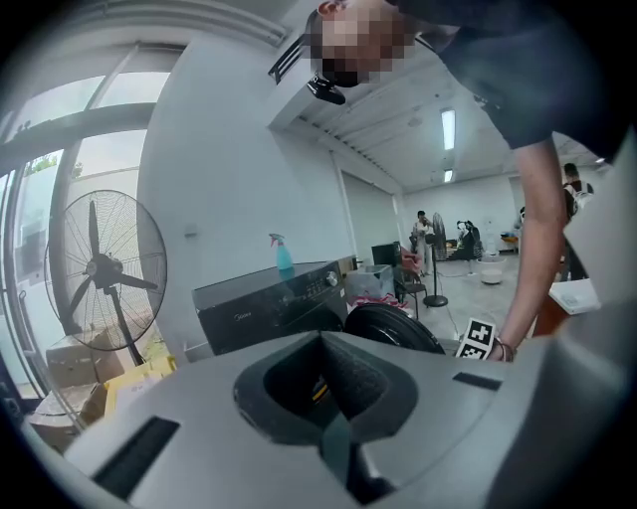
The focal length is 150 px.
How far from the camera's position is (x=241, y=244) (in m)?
1.18

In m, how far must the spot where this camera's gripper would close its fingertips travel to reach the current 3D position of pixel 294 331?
0.45

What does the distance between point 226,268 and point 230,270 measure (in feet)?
0.12

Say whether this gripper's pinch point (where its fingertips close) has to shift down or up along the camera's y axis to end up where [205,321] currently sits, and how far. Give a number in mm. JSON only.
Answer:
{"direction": "down", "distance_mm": 118}

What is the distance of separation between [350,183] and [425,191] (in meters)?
3.90

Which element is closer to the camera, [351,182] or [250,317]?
[250,317]

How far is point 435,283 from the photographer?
2.08m

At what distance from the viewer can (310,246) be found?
171.1 cm

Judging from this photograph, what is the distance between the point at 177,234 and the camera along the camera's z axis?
843 millimetres

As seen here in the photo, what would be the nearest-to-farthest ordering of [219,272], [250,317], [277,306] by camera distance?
[250,317] < [277,306] < [219,272]

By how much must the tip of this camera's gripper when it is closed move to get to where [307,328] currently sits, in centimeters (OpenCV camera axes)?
(-3.7, 22.9, 42.9)

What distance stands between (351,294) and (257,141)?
2.17 m

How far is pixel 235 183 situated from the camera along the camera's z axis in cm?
116.2

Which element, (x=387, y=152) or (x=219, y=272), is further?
(x=387, y=152)

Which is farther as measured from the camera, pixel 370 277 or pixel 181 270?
pixel 370 277

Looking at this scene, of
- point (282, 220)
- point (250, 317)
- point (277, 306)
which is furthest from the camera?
point (282, 220)

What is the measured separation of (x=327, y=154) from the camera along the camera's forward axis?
2.18 metres

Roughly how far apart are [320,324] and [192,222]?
112.1cm

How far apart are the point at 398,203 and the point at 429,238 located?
3.73 metres

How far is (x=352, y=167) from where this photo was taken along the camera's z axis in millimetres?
2791

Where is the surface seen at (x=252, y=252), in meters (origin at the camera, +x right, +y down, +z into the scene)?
(-0.538, -0.025, 1.241)

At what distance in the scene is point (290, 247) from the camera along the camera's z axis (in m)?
1.52

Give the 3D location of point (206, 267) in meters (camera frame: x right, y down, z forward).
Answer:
(-0.801, 0.097, 0.973)

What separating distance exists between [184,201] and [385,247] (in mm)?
2740

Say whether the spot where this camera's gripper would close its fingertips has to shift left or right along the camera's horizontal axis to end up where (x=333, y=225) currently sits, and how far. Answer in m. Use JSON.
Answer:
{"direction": "right", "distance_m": 0.263}

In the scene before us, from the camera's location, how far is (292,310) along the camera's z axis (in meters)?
0.50

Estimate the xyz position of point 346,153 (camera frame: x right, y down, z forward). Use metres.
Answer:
(0.587, -1.851, 2.400)
